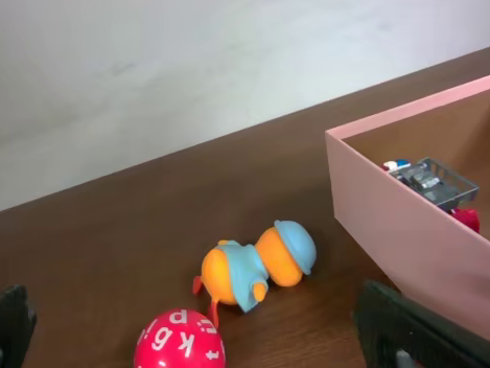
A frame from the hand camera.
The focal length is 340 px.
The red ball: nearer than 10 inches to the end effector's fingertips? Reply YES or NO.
YES
